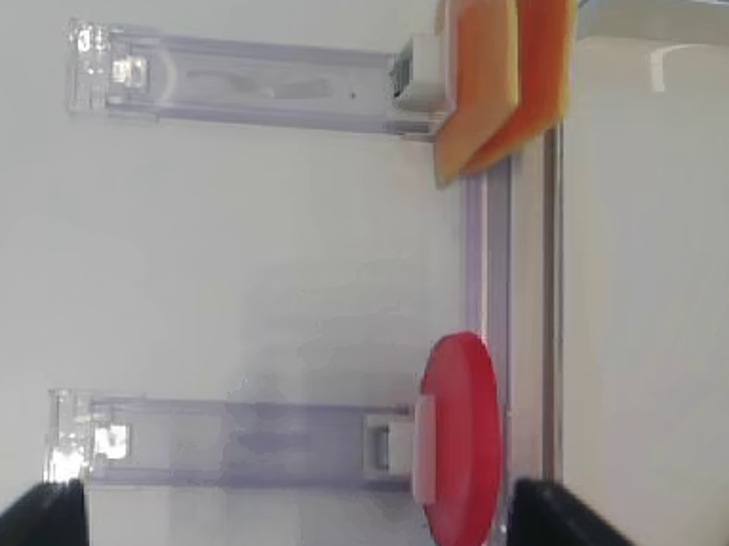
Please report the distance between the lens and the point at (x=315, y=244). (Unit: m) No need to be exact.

0.39

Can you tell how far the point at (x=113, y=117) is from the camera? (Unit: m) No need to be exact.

0.38

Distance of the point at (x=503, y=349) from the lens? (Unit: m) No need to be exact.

0.40

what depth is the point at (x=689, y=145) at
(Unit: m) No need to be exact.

0.43

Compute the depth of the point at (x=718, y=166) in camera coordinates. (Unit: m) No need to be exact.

0.43

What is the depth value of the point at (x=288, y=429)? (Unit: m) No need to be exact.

0.38

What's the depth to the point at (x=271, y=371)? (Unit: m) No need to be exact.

0.38

